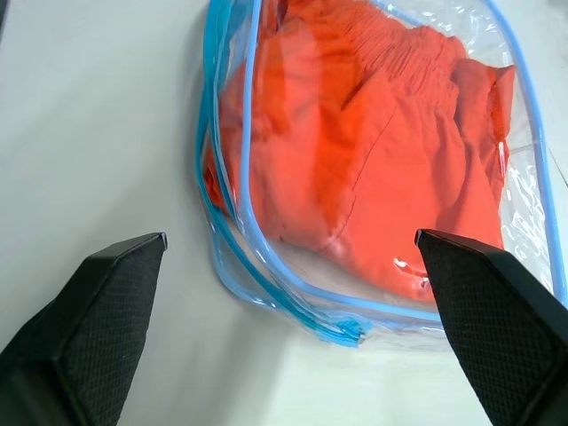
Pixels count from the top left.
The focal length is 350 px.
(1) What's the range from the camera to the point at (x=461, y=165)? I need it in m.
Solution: The z-distance from the camera to the point at (x=461, y=165) is 0.197 m.
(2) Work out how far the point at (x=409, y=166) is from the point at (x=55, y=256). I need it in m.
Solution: The point at (x=409, y=166) and the point at (x=55, y=256) are 0.166 m apart.
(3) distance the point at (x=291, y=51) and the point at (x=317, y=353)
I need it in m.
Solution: Measured in 3D, the distance from the point at (x=291, y=51) to the point at (x=317, y=353) is 0.145 m.
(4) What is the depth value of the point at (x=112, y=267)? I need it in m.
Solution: The depth of the point at (x=112, y=267) is 0.069 m.
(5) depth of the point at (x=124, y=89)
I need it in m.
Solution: From the viewpoint of this photo, the point at (x=124, y=89) is 0.166 m away.
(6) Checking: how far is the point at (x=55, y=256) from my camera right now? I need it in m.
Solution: The range from the camera to the point at (x=55, y=256) is 0.130 m.
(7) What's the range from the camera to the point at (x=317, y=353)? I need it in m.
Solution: The camera's distance to the point at (x=317, y=353) comes out to 0.162 m.
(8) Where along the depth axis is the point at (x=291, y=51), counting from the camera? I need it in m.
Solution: Relative to the camera, the point at (x=291, y=51) sits at a depth of 0.170 m.
